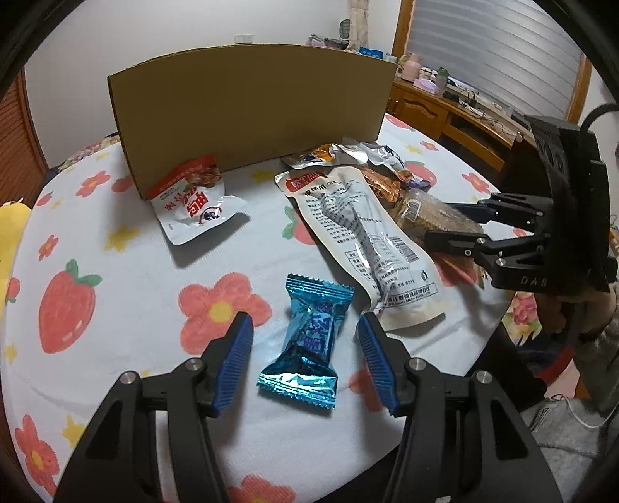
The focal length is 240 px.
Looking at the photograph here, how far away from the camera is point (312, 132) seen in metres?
0.233

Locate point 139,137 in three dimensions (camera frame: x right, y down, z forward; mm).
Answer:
(-132, -93, 134)

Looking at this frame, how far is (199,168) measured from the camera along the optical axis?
0.180 metres

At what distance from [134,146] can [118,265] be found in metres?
0.094

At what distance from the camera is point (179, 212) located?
164 mm

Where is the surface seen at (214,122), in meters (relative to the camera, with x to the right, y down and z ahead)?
(-0.078, -0.113, 0.166)

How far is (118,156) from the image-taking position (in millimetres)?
231

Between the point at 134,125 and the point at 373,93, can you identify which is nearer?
the point at 134,125

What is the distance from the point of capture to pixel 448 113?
979mm

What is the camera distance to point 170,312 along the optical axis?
0.396 ft

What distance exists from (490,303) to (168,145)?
29.5cm

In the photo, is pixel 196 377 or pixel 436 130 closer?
pixel 196 377

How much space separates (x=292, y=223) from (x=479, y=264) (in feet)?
0.461

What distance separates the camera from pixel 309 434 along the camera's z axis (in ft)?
0.298

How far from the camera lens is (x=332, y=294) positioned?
0.120 metres

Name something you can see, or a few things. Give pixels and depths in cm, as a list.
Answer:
- flower-and-strawberry tablecloth (128, 248): 14.4 cm
- cardboard box (252, 112): 17.8 cm
- blue candy (306, 344): 10.3 cm
- red-and-white pouch (194, 197): 16.0 cm
- sesame bar (433, 211): 17.7 cm
- long white packet (364, 240): 15.3 cm

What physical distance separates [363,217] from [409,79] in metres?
1.748

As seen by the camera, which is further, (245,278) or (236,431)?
(245,278)
